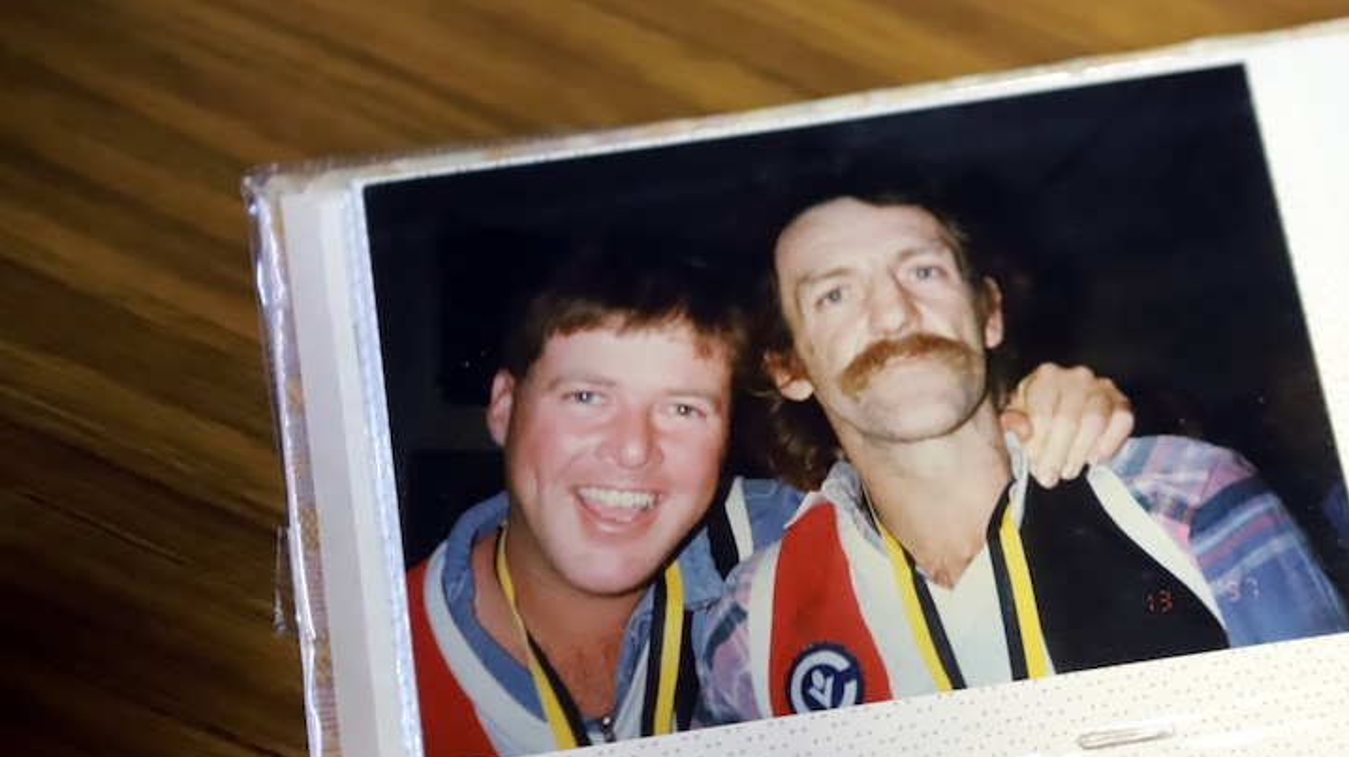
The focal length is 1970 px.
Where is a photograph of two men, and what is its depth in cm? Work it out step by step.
Pixel: (853, 412)
Endpoints: (395, 472), (1312, 359)
Size in pixels = sqrt((1312 - 395)**2 + (472 - 359)**2) = 924 px
Real size ~ 15.0 cm
Depth = focal length * real size / size in pixels = 1970 * 15.0 / 924 = 32.0 cm
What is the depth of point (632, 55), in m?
0.328
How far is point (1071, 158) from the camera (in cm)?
32.8
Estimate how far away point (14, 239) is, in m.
0.317
